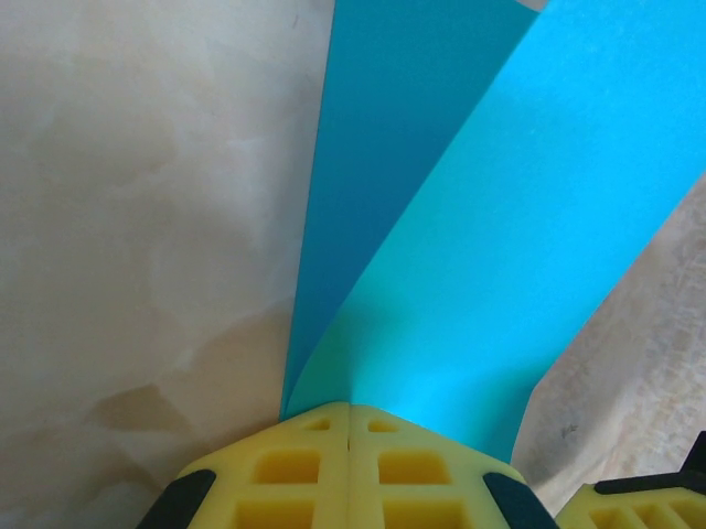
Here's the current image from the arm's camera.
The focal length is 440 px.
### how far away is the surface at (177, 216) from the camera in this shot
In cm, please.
The depth is 6.4 cm.

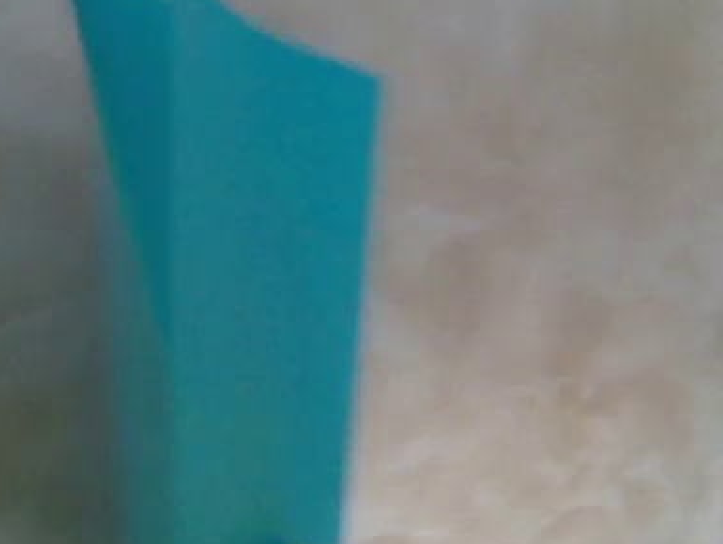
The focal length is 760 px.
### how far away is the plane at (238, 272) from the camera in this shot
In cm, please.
The depth is 11.5 cm.

